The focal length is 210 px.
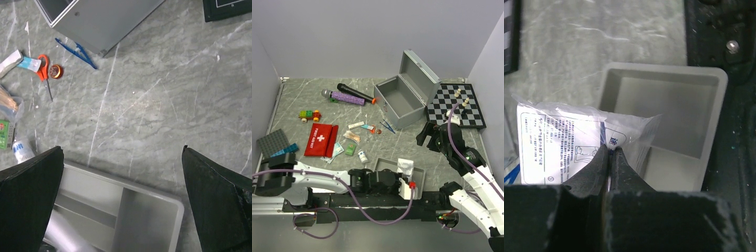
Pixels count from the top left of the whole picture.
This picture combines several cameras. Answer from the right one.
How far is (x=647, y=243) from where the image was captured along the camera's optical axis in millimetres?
29

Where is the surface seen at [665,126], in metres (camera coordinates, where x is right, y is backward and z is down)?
(0.043, -0.250, 0.000)

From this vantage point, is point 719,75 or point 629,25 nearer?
point 719,75

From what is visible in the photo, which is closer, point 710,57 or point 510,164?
point 710,57

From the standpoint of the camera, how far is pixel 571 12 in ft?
1.152

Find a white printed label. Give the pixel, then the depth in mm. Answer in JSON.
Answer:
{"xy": [559, 142], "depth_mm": 146}

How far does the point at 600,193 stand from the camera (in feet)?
0.237

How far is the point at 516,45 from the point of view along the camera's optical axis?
40.7 centimetres

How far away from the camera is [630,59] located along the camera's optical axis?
11.19 inches

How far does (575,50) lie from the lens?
13.27 inches

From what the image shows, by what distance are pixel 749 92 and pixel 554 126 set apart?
0.617 feet

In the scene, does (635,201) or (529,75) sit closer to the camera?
(635,201)

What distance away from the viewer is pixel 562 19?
0.361 m

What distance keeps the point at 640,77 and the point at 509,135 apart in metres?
0.288

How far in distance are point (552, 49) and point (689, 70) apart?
0.266 meters

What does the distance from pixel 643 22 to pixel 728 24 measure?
10.9 centimetres

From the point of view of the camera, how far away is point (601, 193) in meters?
0.074

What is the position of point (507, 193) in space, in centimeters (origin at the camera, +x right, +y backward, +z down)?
(-2.0, -3.3, 1.1)
